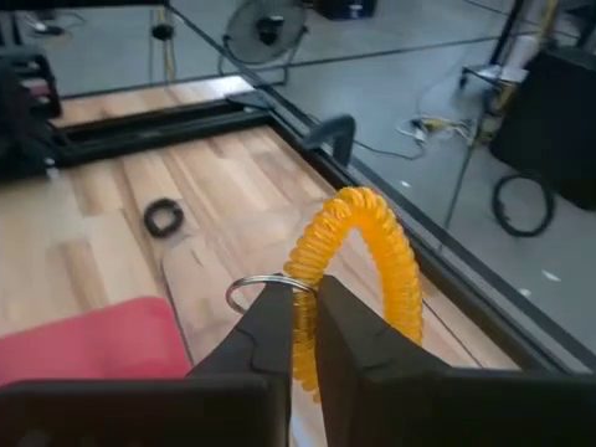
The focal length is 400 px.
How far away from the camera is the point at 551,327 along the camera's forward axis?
1525mm

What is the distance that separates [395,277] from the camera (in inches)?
4.52

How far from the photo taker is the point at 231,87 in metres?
0.690

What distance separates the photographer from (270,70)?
2.940 m

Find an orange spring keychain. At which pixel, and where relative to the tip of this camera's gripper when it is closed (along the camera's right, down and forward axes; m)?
(355, 253), offset (0.061, 0.013, 0.330)

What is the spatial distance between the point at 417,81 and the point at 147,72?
197.9 centimetres

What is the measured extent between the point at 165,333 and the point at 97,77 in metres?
2.855

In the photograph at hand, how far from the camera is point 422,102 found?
2820 mm

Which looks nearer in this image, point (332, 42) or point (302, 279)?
point (302, 279)

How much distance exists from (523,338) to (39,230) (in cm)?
48.5

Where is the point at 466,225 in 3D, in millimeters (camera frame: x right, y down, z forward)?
(758, 8, 1899)

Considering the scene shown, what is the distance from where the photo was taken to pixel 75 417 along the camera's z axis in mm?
34

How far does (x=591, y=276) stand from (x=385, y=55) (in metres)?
2.376

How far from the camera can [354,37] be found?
369.2cm

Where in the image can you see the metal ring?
[257,294]

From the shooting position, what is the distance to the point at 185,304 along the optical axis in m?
0.360

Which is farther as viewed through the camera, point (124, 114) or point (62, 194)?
point (124, 114)

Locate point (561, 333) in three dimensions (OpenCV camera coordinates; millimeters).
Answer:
(936, 392, 1513)

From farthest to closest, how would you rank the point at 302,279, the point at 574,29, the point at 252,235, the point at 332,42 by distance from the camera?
the point at 332,42, the point at 574,29, the point at 252,235, the point at 302,279
